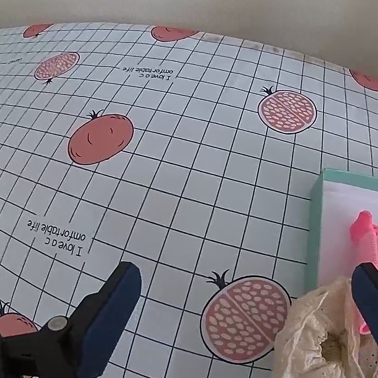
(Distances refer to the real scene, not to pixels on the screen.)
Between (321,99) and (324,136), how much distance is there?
59 mm

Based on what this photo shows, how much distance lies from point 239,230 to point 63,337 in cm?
17.2

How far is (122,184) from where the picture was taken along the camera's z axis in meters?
0.249

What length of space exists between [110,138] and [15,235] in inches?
5.32

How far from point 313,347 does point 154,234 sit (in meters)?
0.145

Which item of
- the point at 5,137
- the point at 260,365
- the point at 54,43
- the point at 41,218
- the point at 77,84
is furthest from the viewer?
the point at 54,43

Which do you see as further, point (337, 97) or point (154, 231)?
point (337, 97)

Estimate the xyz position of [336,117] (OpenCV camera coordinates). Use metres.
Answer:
(0.163, -0.082, 0.278)

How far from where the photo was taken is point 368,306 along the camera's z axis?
0.083m

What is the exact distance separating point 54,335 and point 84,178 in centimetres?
20.0

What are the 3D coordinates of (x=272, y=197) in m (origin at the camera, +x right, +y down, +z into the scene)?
(0.071, 0.007, 0.234)

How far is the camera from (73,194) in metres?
0.247

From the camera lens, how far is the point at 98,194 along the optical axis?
0.804ft

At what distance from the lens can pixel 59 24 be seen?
0.418 meters

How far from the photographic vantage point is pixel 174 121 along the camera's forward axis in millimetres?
282

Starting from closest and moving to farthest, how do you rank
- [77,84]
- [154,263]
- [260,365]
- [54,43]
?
[260,365] → [154,263] → [77,84] → [54,43]

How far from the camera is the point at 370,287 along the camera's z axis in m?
0.083

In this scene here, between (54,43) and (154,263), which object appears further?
(54,43)

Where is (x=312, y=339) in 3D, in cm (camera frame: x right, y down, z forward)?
(6.8, 9.0, 13.6)

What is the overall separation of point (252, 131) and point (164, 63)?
0.152m

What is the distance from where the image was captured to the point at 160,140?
27.1 centimetres

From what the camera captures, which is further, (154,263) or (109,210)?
(109,210)

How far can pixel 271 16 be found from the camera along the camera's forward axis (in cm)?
35.8
